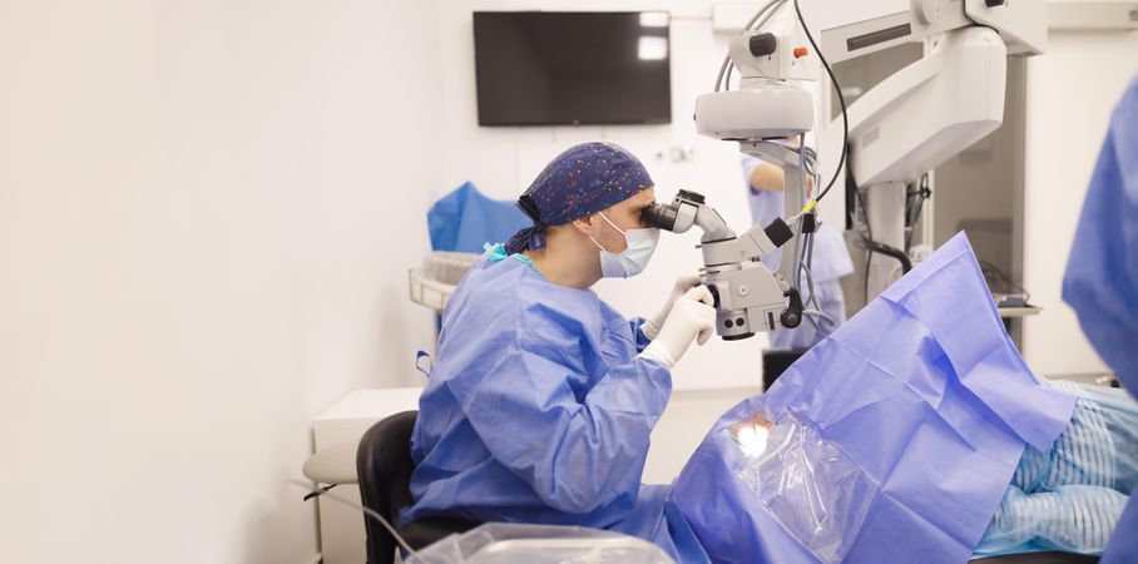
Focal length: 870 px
When sizing up the blue surgical cap at x=578, y=189 and the wall-mounted flat screen monitor at x=572, y=67, the larger one is the wall-mounted flat screen monitor.
Ranking the white surgical glove at x=683, y=327 and the wall-mounted flat screen monitor at x=572, y=67 by depth, the farther comes out as the wall-mounted flat screen monitor.
The white face mask at x=629, y=253 sits 1.6 m from the camera.
The photo places the blue surgical cap at x=578, y=189 at a depth of 1.6 m.
